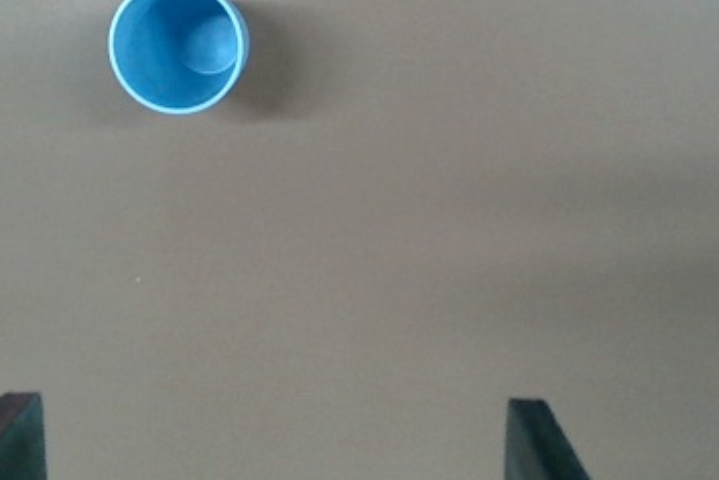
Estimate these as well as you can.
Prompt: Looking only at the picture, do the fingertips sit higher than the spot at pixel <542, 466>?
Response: Yes.

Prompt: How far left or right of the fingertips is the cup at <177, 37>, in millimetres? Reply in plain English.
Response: To line the gripper up with the cup at <177, 37>, it needs to move 96 millimetres to the left.

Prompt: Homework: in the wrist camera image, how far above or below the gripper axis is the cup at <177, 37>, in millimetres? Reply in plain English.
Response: The vertical component of the cup at <177, 37>'s offset from the gripper axis, in the wrist image, is 80 millimetres up.

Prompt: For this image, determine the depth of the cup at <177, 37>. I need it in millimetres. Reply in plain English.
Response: In camera coordinates, the cup at <177, 37> has a depth of 554 millimetres.

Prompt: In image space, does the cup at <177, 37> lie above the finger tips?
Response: Yes.

